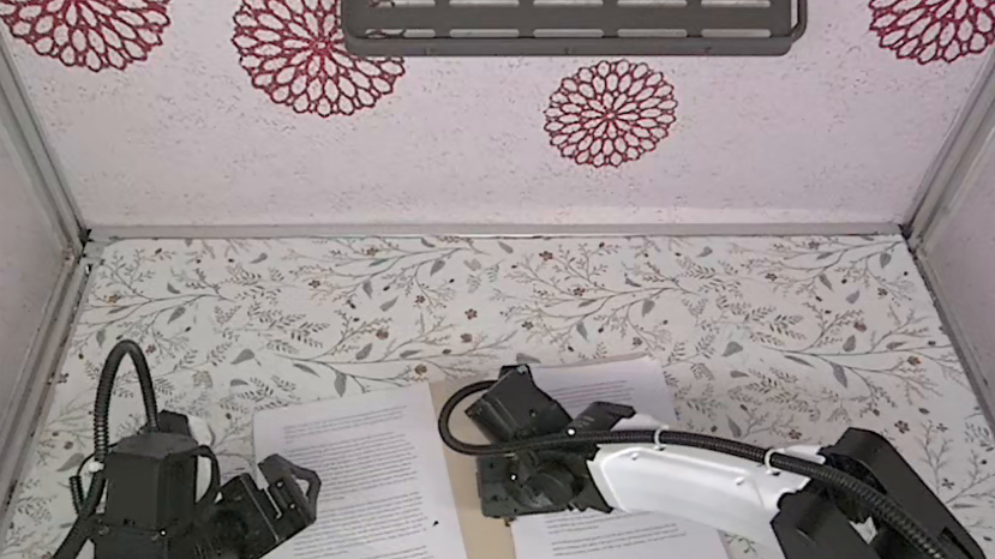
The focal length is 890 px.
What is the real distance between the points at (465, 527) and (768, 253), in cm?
58.3
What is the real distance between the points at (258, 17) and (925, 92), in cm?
82.6
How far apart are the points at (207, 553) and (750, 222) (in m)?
0.915
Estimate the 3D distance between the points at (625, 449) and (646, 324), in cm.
49.9
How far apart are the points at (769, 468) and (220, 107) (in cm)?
83.1
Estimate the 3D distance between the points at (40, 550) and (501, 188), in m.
0.718
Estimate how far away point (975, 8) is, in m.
1.038
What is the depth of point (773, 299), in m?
1.167
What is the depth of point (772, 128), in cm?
116.2
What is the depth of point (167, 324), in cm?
113.6
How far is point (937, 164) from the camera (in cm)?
119.1
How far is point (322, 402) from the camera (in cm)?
106.2
